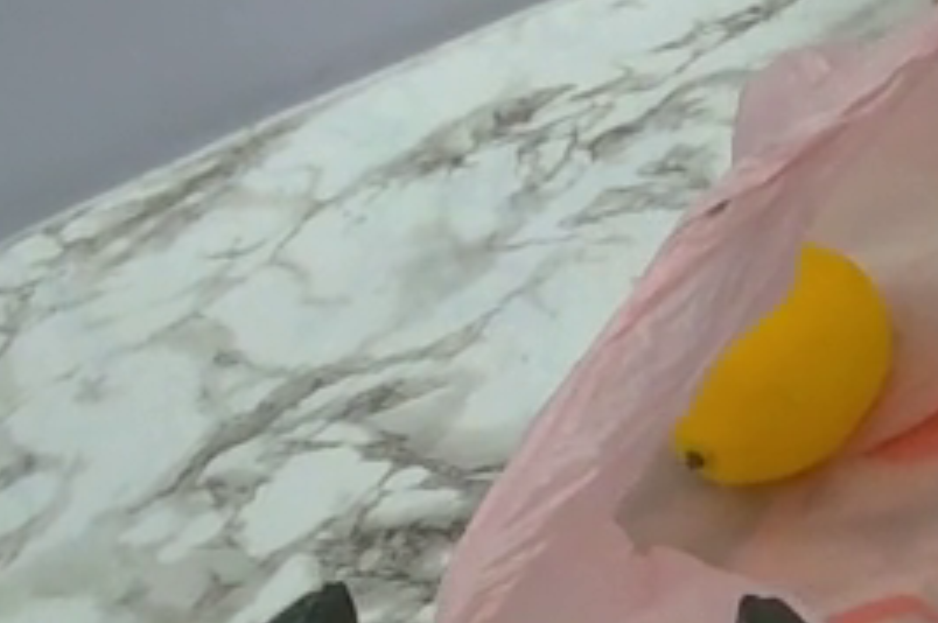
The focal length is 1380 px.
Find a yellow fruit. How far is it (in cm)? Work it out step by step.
Position in the image: (792, 372)
Endpoints: (717, 484), (876, 284)
Span in the image = sqrt((876 - 717)**2 + (484 - 284)**2) = 256 px
Physical span ~ 7.8 cm
Depth = focal length * physical span / span in the image = 1380 * 7.8 / 256 = 42.0 cm
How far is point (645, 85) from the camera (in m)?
0.619
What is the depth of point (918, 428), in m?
0.450
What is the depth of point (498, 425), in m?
0.499
